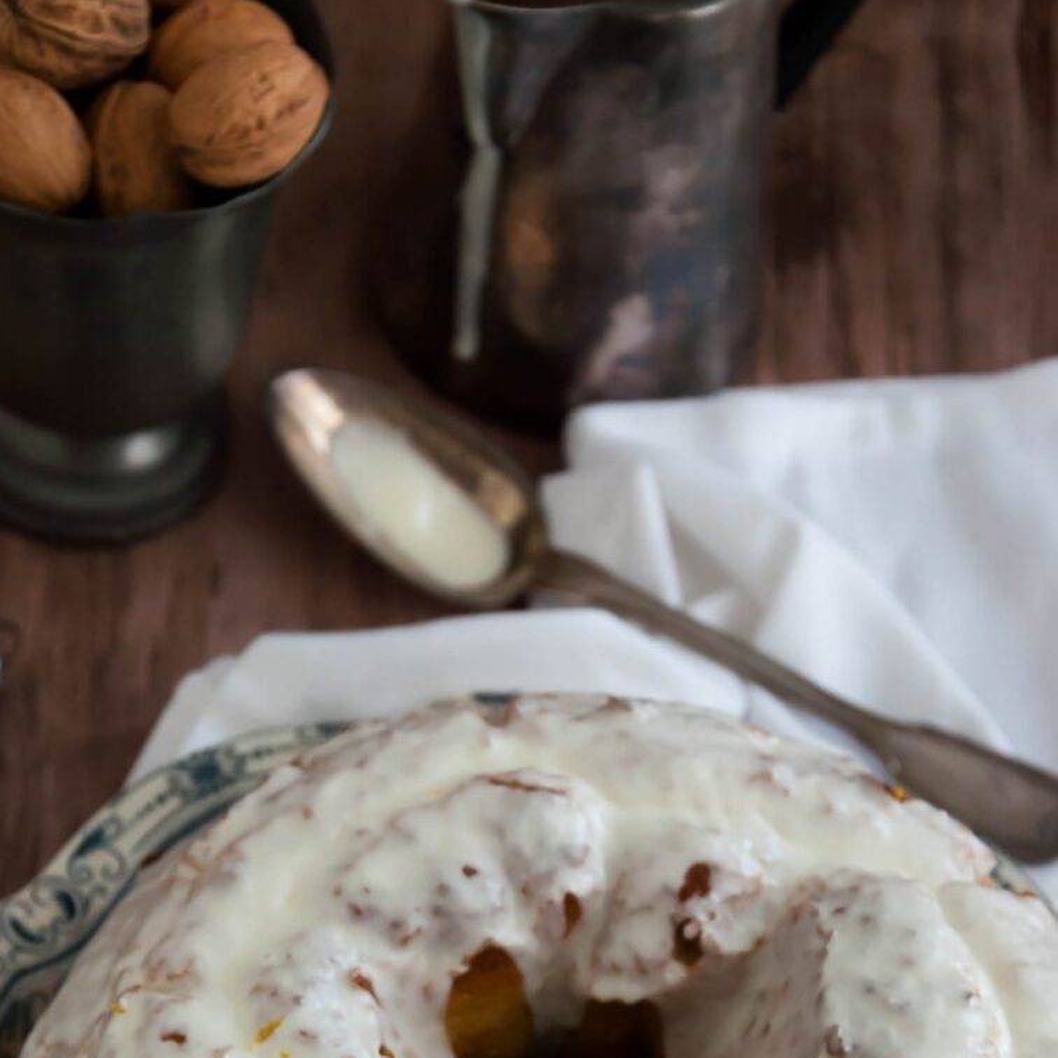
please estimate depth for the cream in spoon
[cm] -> Estimated at 84.8 cm.
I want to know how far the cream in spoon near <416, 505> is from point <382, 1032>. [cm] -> Approximately 21.8 cm.
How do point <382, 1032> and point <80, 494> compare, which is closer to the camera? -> That's point <382, 1032>.
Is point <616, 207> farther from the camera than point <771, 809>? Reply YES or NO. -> YES.
